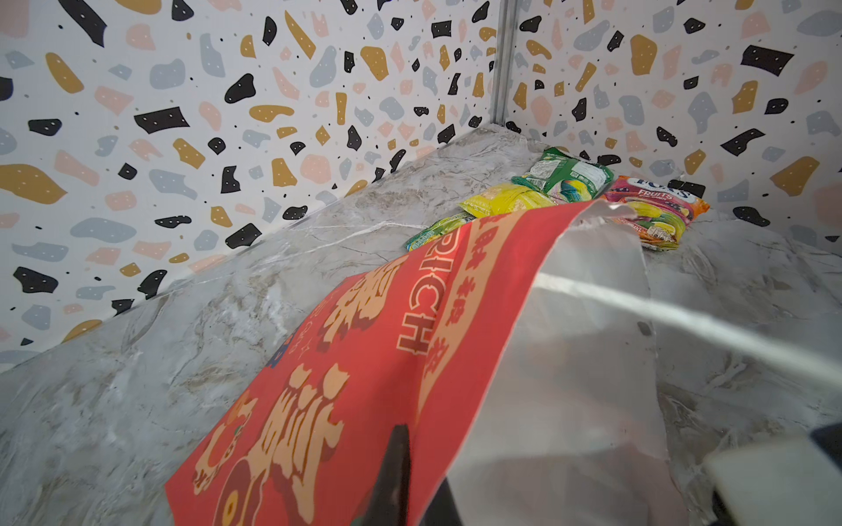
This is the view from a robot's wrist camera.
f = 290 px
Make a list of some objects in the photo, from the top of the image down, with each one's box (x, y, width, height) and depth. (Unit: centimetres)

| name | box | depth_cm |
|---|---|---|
| green snack bag | [512, 147, 104, 56] | 49.7 |
| red candy bag | [600, 176, 110, 75] | 43.7 |
| yellow snack bag | [460, 183, 96, 34] | 45.8 |
| green snack bag | [404, 211, 72, 40] | 46.0 |

